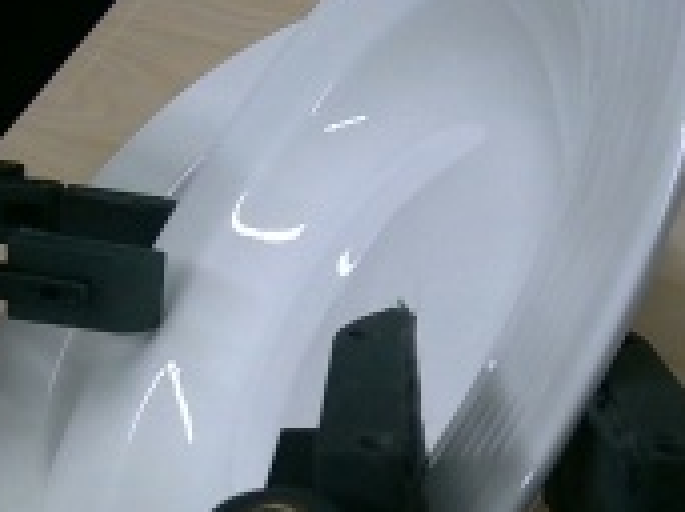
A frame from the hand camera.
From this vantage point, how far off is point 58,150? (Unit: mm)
457mm
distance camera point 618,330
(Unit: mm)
78mm
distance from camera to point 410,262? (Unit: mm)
196mm
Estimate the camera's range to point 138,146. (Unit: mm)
308mm
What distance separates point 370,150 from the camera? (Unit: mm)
223mm
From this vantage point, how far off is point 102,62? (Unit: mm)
491mm
